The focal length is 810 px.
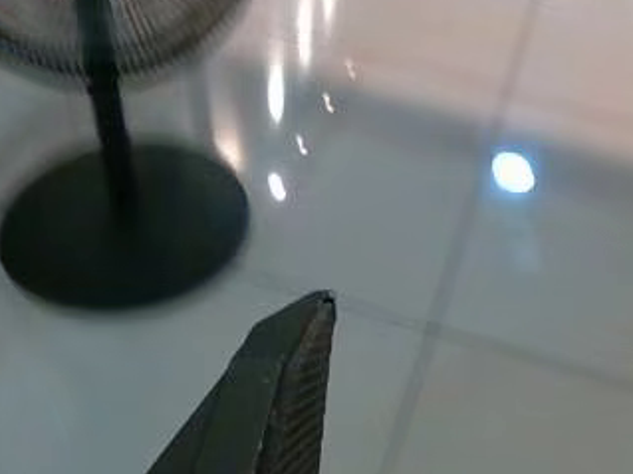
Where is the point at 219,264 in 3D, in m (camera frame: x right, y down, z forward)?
(-0.117, 0.033, 1.027)

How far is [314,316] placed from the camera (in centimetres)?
10.3

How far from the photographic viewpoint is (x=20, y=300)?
99.1 cm

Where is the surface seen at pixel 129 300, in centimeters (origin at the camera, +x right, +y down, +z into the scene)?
(-21.4, 7.3, 98.1)

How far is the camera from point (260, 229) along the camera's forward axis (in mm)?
1090

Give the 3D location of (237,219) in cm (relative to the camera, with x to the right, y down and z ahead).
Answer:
(-10.1, -2.5, 107.8)

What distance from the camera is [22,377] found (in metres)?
0.921

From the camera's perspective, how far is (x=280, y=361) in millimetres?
91

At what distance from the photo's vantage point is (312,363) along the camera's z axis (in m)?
0.095

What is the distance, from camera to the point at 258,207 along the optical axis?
1.120m

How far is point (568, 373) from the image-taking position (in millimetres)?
945

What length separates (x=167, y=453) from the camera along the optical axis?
0.086 metres
